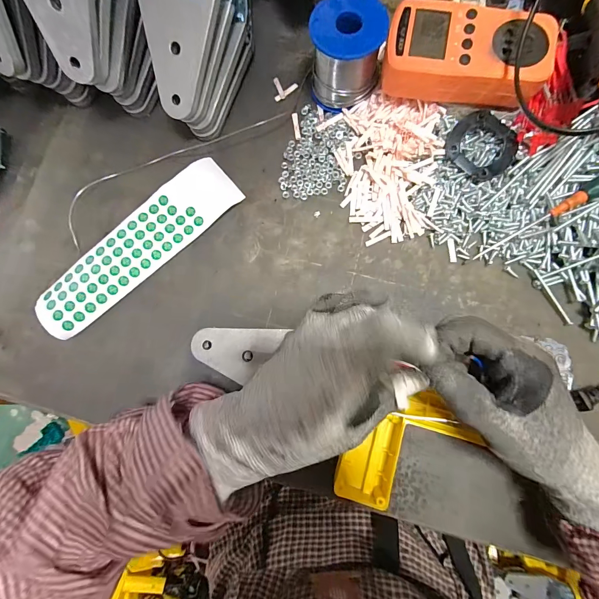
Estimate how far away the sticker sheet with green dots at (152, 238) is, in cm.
30.3
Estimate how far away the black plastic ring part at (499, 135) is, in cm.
28.0
